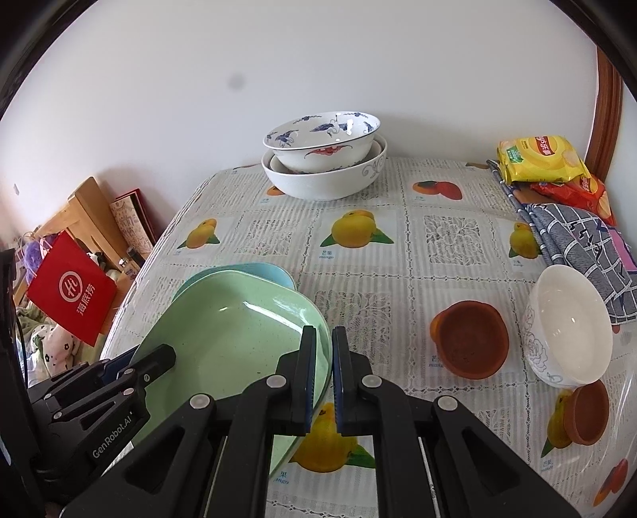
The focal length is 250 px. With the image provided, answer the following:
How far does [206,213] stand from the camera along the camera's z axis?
397 millimetres

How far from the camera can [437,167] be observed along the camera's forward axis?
1.282 feet

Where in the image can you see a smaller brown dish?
(587,410)

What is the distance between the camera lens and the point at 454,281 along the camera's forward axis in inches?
9.48

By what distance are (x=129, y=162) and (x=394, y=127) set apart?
2.312 ft

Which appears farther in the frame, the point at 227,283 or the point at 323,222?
the point at 323,222

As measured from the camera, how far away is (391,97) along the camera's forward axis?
1.165ft

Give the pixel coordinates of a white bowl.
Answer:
[569,326]

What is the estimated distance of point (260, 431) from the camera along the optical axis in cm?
5.4

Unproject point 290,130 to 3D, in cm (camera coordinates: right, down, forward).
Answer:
(-5.8, -24.7, 37.7)

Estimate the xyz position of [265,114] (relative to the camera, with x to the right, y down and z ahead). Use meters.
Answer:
(-0.117, -0.315, 0.409)

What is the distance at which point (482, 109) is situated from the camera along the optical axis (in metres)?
0.323

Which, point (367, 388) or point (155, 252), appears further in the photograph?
point (155, 252)

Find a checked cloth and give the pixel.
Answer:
[577,235]

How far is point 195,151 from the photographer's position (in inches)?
18.80

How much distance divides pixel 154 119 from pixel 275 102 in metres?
0.324

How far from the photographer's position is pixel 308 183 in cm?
30.2

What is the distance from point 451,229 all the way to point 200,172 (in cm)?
56.0

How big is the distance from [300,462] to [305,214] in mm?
306

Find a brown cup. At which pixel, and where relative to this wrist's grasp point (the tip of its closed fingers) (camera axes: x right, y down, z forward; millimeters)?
(470, 338), offset (131, 23, 57)
